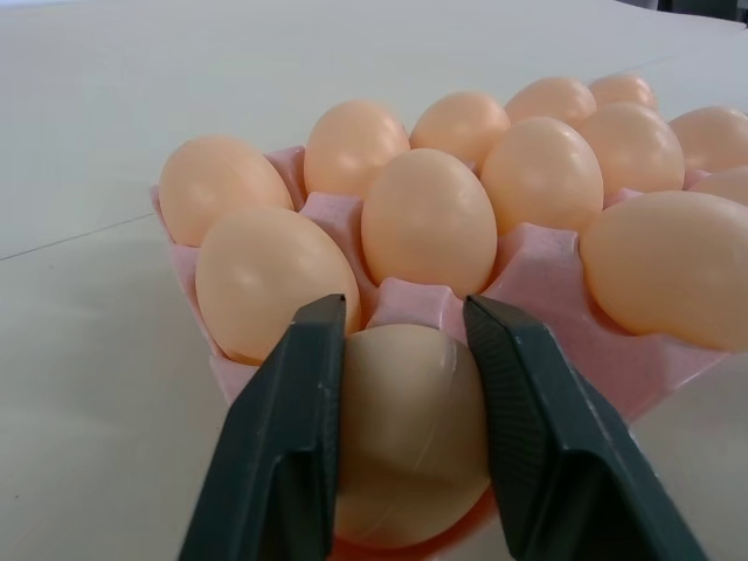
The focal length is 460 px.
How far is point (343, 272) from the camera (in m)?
0.115
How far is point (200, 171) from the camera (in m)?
0.131
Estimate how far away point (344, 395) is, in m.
0.079
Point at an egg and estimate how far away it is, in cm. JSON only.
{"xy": [427, 215], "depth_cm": 11.7}
